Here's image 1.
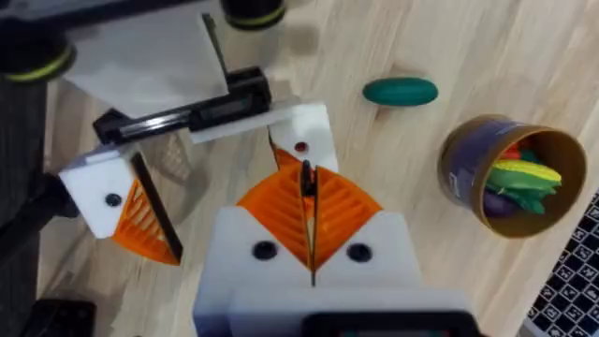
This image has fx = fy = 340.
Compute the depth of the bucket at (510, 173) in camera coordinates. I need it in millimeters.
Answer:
The camera is 389 millimetres from the bucket at (510, 173).
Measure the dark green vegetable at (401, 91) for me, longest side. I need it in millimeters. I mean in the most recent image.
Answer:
Around 90 millimetres, longest side.
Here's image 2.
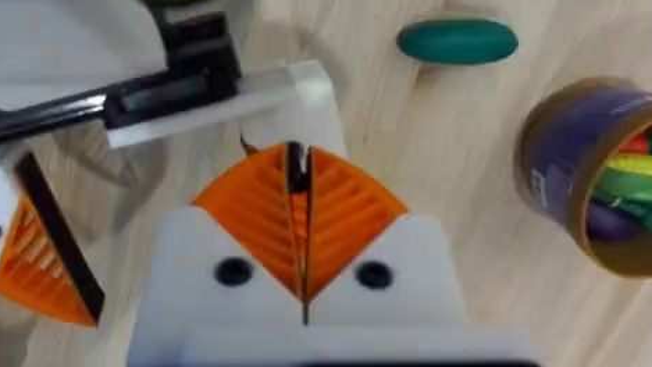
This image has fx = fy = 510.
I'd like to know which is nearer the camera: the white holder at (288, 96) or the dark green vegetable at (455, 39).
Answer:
The white holder is nearer.
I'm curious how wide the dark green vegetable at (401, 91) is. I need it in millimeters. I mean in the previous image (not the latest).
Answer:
About 34 millimetres across.
